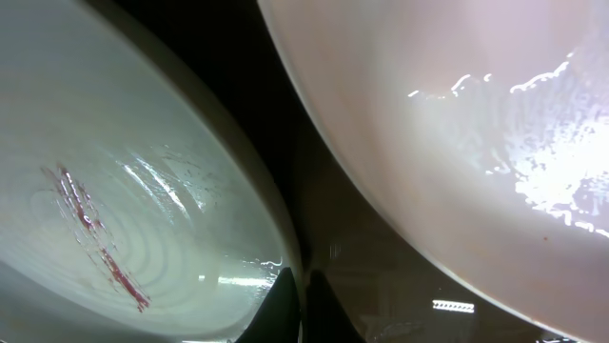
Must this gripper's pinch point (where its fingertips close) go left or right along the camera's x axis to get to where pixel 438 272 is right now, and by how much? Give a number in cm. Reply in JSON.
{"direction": "right", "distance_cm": 4.2}

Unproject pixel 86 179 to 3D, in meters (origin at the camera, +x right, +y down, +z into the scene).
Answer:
(-0.069, 0.003, 0.098)

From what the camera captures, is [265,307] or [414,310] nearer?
[265,307]

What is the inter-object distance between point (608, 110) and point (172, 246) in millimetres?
117

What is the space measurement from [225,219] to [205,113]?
33mm

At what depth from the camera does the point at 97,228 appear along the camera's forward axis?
0.359ft

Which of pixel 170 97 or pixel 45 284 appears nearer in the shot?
pixel 170 97

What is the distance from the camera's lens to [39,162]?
99 mm

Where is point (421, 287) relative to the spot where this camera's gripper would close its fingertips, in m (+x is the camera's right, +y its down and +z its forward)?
(0.038, 0.002, 0.003)

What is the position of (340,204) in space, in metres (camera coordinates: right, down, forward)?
(0.011, 0.009, 0.086)

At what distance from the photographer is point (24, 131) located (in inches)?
3.67

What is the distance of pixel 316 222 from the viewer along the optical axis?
9.1 cm

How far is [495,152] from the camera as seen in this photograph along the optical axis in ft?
0.21

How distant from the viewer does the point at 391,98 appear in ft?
0.20

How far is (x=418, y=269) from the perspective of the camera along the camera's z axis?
94mm

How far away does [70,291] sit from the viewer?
0.14 metres

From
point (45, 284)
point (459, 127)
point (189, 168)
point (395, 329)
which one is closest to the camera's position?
point (459, 127)

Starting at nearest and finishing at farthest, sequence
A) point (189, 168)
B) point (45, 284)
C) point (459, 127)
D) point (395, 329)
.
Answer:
point (459, 127)
point (189, 168)
point (395, 329)
point (45, 284)

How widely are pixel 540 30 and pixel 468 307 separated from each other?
0.08 meters

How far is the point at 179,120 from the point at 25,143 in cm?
5.8

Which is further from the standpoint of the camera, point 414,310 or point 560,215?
point 414,310

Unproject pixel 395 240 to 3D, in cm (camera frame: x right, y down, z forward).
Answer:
(2.7, 2.0, 9.0)

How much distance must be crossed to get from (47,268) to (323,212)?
0.13 m

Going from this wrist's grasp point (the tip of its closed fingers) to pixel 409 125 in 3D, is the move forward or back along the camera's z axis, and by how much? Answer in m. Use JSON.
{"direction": "back", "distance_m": 0.032}

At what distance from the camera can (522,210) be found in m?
0.07

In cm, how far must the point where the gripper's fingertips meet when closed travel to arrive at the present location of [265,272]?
1.4
